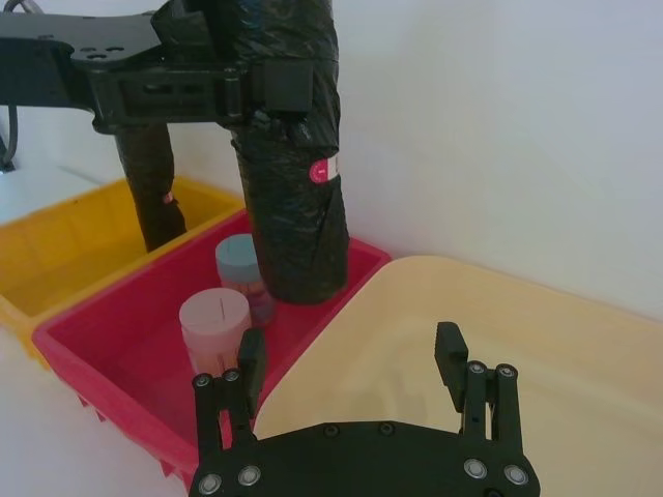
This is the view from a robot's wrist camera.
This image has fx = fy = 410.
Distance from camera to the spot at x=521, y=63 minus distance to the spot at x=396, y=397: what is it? -2.3 inches
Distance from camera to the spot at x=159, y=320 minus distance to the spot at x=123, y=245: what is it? -4.5 inches
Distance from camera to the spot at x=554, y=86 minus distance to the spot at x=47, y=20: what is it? 4.3 inches
